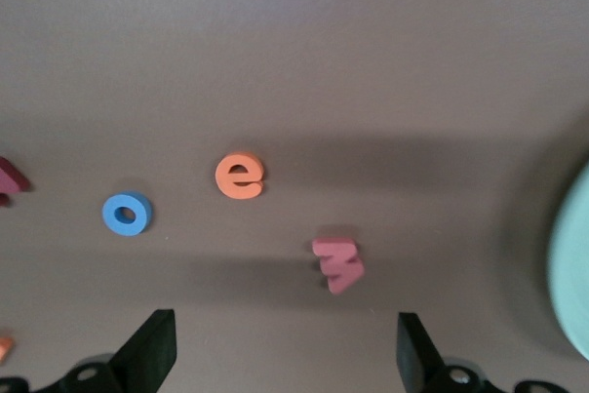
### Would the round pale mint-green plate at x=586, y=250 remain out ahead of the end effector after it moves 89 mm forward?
No

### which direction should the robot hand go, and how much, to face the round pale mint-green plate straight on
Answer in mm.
Needs 174 mm right and 13 mm up to point at the round pale mint-green plate.

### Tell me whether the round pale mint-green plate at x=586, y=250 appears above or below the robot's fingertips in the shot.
In the shot, the round pale mint-green plate at x=586, y=250 is above the robot's fingertips.

